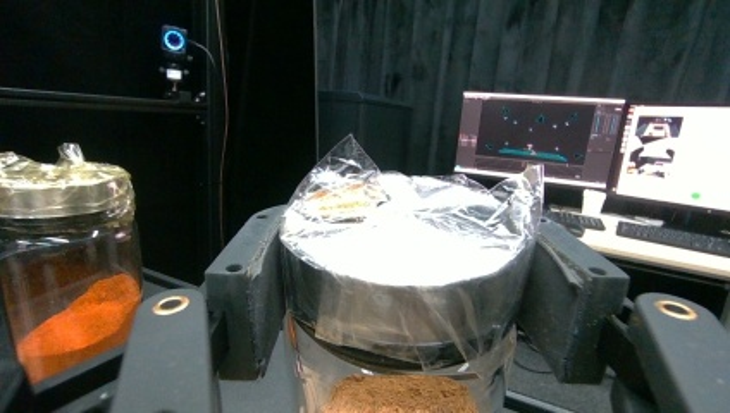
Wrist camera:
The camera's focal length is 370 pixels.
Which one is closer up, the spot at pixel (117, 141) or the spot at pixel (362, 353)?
spot at pixel (362, 353)

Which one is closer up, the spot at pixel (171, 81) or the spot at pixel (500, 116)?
spot at pixel (171, 81)

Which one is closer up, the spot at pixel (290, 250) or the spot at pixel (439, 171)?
spot at pixel (290, 250)

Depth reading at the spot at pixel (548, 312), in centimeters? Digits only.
8.0

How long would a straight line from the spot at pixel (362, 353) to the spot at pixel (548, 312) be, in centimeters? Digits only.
4.1

